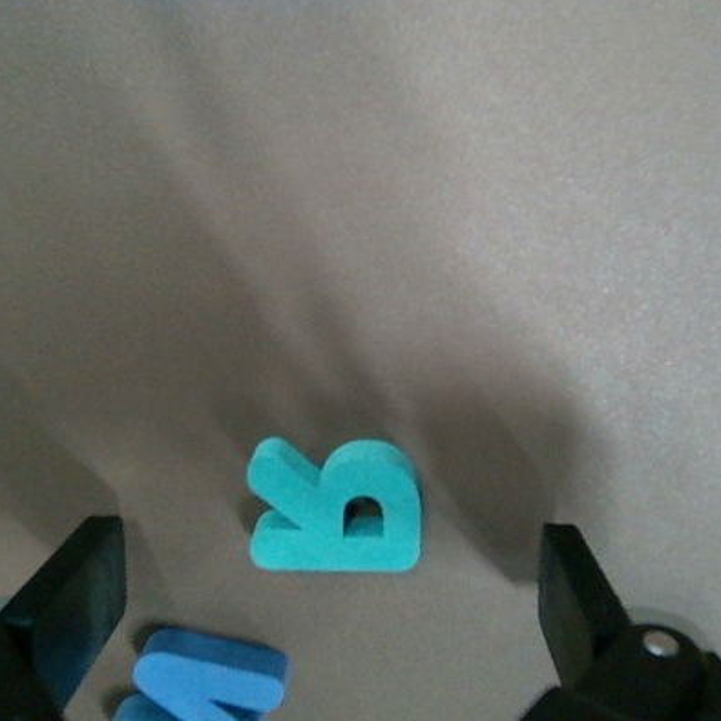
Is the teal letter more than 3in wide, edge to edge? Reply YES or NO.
NO

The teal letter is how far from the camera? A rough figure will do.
5in

